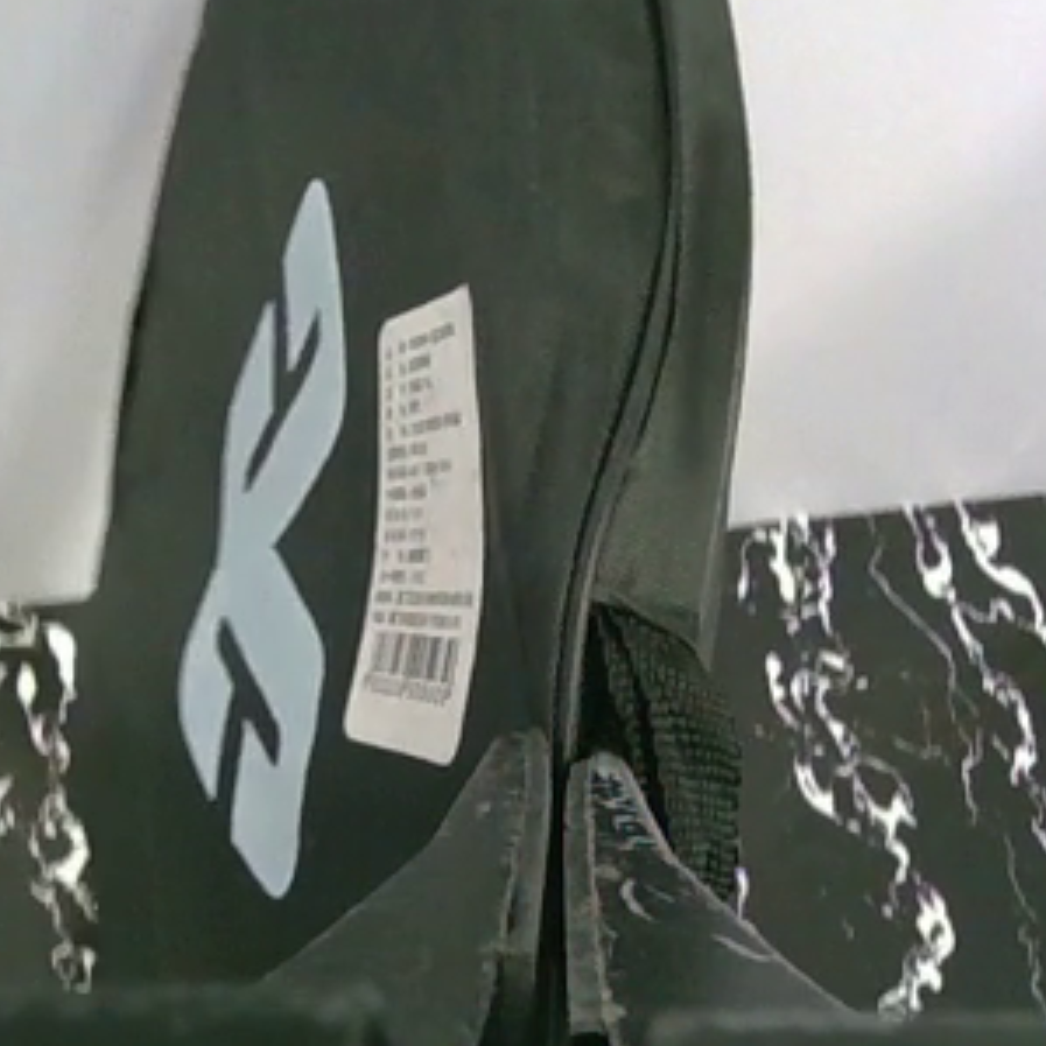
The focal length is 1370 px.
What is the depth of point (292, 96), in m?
0.236
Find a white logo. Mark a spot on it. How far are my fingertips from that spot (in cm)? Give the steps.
Where the fingertips would meet: pixel (554, 778), depth ≈ 14.9 cm
White logo: pixel (253, 673), depth ≈ 22.8 cm
Forward = object depth − fingertip depth = 22.8 − 14.9 = 7.9 cm
Right of the fingertips ≈ -5.1 cm
Down from the fingertips ≈ -0.7 cm
Distance = √(forward² + right² + down²) = √(7.9² + (-5.1)² + (-0.7)²) = 9.4 cm
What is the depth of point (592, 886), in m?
0.101
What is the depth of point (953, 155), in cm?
46.1
